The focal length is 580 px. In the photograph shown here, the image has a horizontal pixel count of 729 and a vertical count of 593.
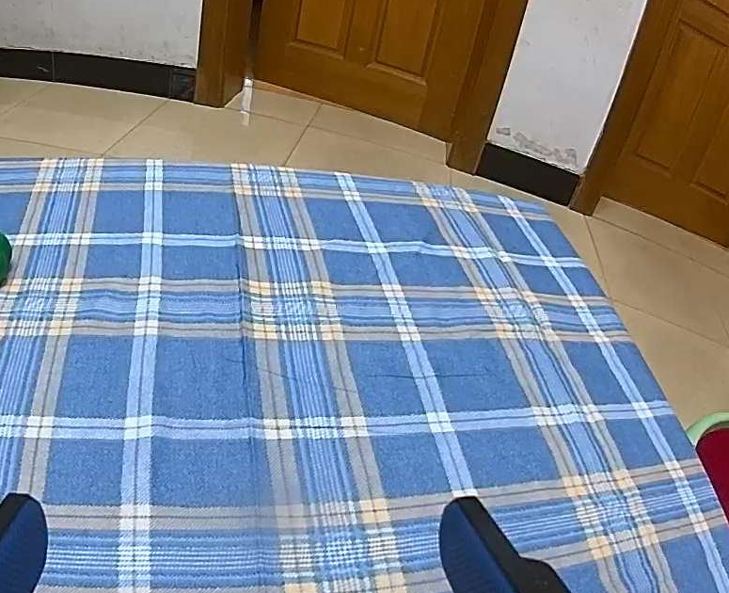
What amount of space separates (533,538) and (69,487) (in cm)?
21.7

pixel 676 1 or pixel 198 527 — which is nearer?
pixel 198 527

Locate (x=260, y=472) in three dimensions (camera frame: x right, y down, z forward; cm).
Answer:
(-4.6, 7.9, 24.8)

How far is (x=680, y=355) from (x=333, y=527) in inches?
59.86

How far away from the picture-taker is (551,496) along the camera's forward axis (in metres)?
0.277

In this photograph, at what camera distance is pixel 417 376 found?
1.049 ft

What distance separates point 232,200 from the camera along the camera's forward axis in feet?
1.357

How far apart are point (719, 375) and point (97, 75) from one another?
2.262 metres

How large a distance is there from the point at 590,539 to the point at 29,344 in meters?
0.310

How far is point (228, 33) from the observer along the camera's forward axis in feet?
5.829

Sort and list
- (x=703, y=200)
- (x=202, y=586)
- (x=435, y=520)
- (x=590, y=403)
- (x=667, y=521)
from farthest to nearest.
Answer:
(x=703, y=200) → (x=590, y=403) → (x=667, y=521) → (x=435, y=520) → (x=202, y=586)

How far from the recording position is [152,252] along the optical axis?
1.140 feet

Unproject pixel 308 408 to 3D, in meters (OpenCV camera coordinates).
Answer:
(-0.028, 0.055, 0.283)

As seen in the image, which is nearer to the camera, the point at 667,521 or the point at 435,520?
the point at 435,520

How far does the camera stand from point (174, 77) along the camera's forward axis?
1837 mm

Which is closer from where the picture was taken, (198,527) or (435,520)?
(198,527)

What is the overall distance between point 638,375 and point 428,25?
70.18 inches

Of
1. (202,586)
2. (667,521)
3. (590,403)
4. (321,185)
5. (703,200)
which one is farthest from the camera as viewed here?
(703,200)

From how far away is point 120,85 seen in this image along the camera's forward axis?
186.3cm

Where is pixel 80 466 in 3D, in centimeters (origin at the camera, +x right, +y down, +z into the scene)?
(-12.3, 7.4, 22.4)

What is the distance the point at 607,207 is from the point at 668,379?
34.27 inches

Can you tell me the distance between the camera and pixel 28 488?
208 mm

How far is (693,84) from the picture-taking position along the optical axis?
1786 mm
